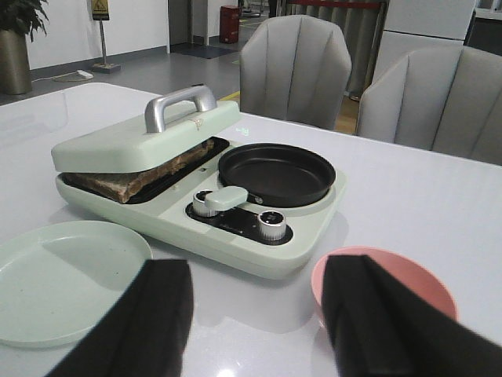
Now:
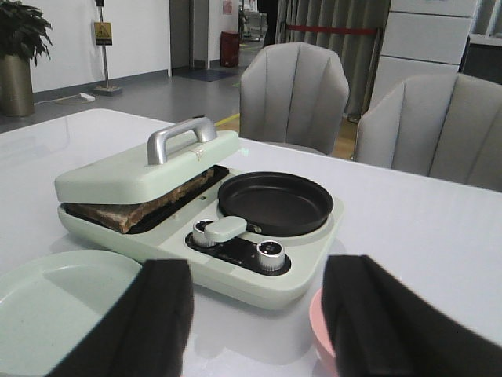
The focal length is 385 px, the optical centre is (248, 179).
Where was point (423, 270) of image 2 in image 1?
[426, 242]
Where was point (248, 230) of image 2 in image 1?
[249, 201]
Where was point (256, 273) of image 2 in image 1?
[257, 243]
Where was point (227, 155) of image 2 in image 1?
[228, 125]
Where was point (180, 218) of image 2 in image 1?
[179, 189]
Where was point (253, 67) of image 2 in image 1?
[253, 41]
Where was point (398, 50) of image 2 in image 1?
[401, 25]
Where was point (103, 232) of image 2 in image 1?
[102, 202]
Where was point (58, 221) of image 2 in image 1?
[56, 192]
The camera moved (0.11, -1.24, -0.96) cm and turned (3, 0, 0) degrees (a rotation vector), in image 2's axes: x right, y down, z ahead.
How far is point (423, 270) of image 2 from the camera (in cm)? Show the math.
Same point in image 1: (426, 242)
Lens distortion: small
Corrected for the turn = (426, 242) rotated by (-3, 0, 0) degrees = (428, 263)
Parallax in y = 263 - 270 = -7 px, too small to triangulate
Depth ~ 54.6 cm
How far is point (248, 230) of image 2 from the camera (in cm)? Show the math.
Same point in image 1: (249, 201)
Lens distortion: small
Corrected for the turn = (249, 201) rotated by (-3, 0, 0) degrees = (249, 221)
Parallax in y = 221 - 230 = -9 px, too small to triangulate
Depth ~ 49.1 cm
